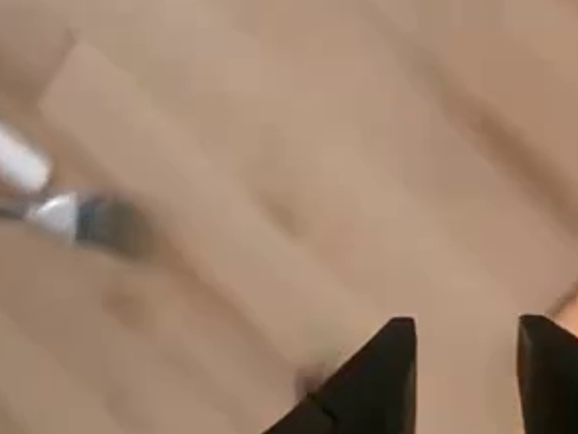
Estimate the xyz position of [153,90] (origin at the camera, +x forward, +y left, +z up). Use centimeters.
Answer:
(28.6, 5.5, 5.3)

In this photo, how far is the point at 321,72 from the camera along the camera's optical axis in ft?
0.840

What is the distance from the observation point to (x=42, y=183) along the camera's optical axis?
316 mm

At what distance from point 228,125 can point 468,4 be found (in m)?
0.109

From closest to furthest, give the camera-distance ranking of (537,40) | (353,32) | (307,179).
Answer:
(537,40)
(353,32)
(307,179)

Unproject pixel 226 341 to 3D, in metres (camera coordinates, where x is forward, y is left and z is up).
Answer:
(0.301, 0.027, -0.057)

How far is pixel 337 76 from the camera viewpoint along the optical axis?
254mm

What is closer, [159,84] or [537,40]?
[537,40]

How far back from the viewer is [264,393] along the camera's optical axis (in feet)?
0.984

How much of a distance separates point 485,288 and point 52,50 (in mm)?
211

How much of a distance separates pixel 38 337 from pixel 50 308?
1.9 cm

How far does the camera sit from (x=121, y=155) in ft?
0.981

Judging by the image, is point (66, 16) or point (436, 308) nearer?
point (436, 308)

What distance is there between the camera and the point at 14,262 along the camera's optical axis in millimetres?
335

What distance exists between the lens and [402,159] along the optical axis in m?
0.251

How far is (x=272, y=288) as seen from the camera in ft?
0.938

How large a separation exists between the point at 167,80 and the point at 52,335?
0.142 metres

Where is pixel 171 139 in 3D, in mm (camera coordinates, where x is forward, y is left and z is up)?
(288, 48, 33)

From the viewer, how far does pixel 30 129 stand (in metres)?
0.314

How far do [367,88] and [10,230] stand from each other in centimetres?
18.7

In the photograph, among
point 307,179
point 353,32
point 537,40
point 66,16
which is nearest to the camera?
point 537,40

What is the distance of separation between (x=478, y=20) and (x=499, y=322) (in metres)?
0.118

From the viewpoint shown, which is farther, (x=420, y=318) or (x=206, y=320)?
(x=206, y=320)
